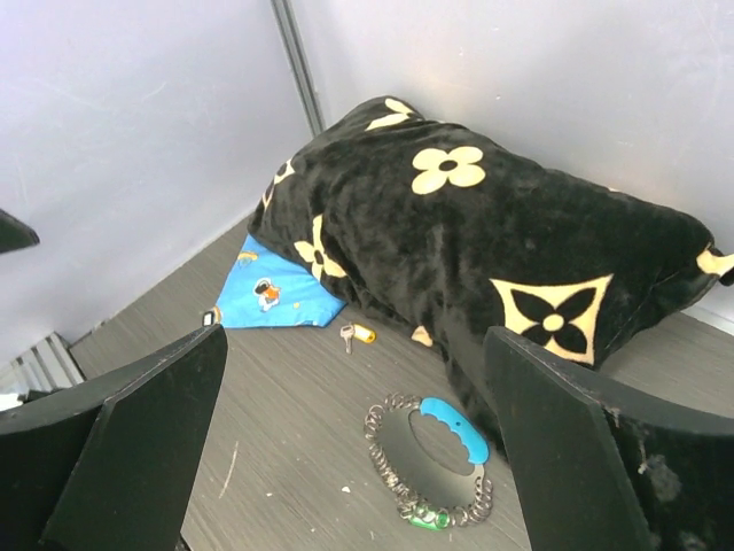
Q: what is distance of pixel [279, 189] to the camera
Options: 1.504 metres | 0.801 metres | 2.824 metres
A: 0.801 metres
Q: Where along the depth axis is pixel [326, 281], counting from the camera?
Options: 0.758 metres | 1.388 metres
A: 0.758 metres
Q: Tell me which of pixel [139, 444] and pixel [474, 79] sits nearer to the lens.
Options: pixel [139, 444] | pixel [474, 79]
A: pixel [139, 444]
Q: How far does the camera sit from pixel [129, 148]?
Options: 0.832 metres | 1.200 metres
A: 0.832 metres
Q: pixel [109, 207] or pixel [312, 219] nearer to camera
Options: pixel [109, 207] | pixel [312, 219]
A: pixel [312, 219]
